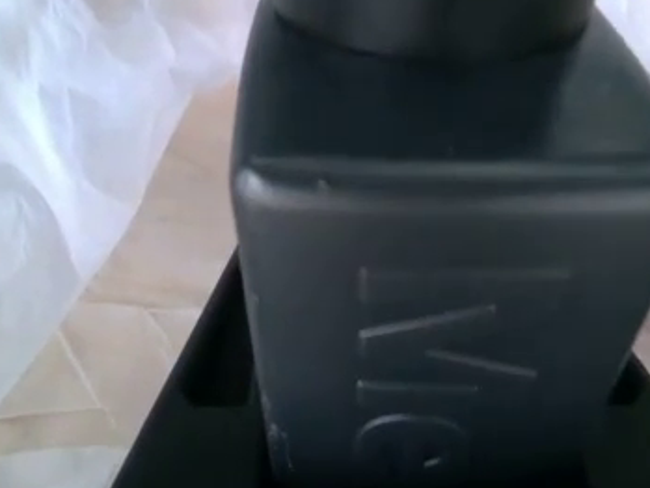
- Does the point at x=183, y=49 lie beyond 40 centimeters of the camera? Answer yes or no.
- no
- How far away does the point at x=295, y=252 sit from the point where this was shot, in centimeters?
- Estimated at 4.8 centimeters.
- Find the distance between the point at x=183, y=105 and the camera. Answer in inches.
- I'd say 7.5 inches.
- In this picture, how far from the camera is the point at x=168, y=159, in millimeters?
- I'd say 181 millimeters.
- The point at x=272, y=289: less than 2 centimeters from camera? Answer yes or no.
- no
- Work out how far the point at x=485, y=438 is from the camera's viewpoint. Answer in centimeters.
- That's 6.3 centimeters.
